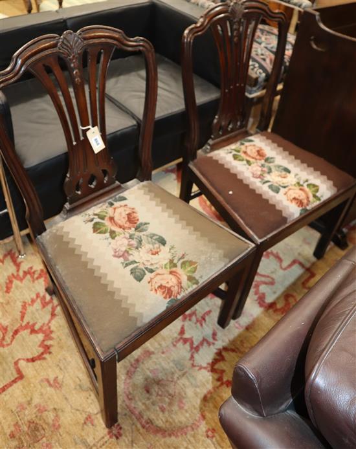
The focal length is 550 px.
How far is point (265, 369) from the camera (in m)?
1.217
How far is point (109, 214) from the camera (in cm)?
175.5
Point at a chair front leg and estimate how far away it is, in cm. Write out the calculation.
Position in the image: (107, 389)
Edges: (105, 360), (109, 427)
Size in pixels = sqrt((109 - 105)^2 + (427 - 360)^2) = 67 px
True size ≈ 19.5 cm
Distance = focal length * true size / size in pixels = 550 * 19.5 / 67 = 160.1 cm
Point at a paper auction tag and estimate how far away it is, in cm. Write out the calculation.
Position in the image: (95, 140)
Edges: (91, 128), (98, 152)
Size in pixels = sqrt((98 - 91)^2 + (152 - 128)^2) = 25 px
True size ≈ 7.7 cm
Distance = focal length * true size / size in pixels = 550 * 7.7 / 25 = 169.4 cm
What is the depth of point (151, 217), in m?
1.763
